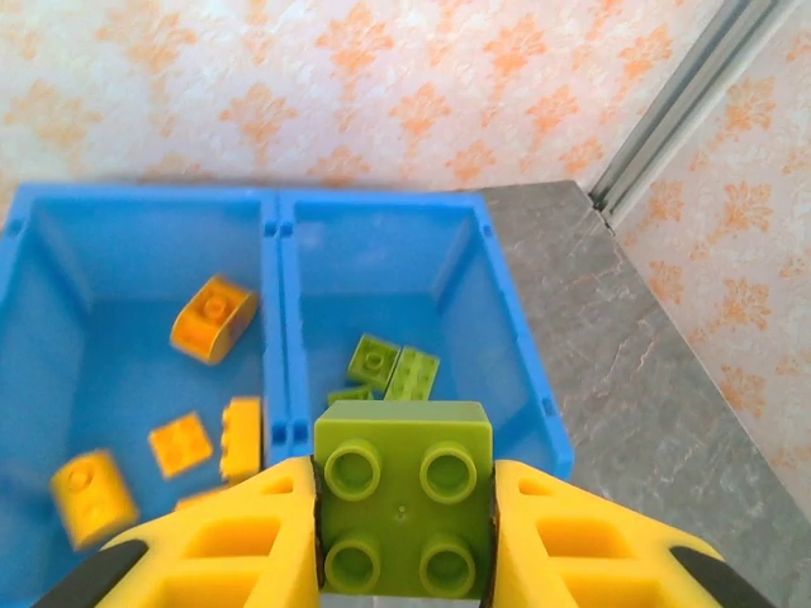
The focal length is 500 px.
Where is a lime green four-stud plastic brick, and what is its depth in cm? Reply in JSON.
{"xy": [415, 370], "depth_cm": 39.5}
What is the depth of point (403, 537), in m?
0.08
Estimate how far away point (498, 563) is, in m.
0.07
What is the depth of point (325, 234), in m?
0.37
